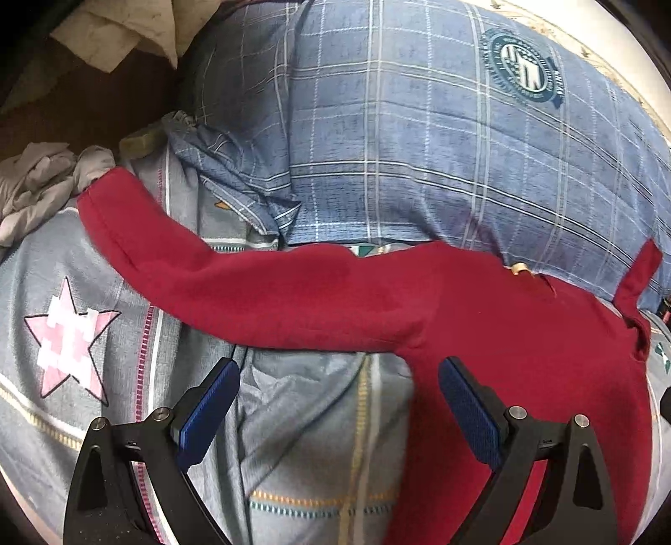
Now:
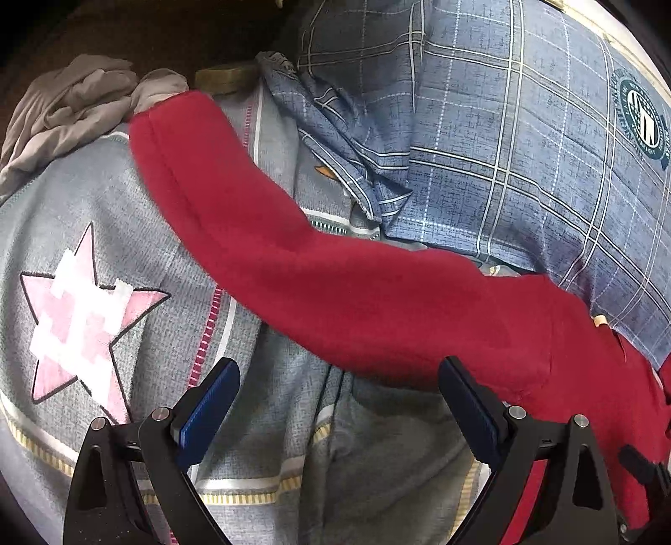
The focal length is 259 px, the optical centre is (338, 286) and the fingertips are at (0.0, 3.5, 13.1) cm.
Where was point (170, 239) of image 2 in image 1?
[117, 278]
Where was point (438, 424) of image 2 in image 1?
[326, 373]
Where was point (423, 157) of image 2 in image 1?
[302, 171]
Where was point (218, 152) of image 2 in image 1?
[140, 214]
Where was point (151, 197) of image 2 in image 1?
[101, 253]
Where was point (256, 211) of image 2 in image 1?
[169, 250]
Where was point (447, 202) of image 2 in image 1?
[331, 203]
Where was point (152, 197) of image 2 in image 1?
[102, 253]
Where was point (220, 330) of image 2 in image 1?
[154, 330]
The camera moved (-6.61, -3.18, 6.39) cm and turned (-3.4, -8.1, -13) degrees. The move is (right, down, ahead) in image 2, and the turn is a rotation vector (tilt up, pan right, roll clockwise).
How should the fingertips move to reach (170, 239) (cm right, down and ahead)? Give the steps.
In image 1: (117, 278)
Lens distortion: too large to triangulate
Depth ≈ 13.8 cm
Right of the camera ≈ -10.8 cm
Down from the camera ≈ -3.0 cm
Offset = (right, down, depth) - fingertips = (-10.8, -3.0, 13.8) - (0.0, 3.5, 13.1) = (-10.8, -6.5, 0.7) cm
Is that point where the fingertips would close? no
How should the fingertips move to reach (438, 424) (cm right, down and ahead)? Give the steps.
In image 1: (326, 373)
Lens distortion: too large to triangulate
Depth ≈ 14.5 cm
Right of the camera ≈ 6.6 cm
Down from the camera ≈ 9.2 cm
Offset = (right, down, depth) - fingertips = (6.6, 9.2, 14.5) - (0.0, 3.5, 13.1) = (6.6, 5.7, 1.4) cm
Is that point where the fingertips would close? no
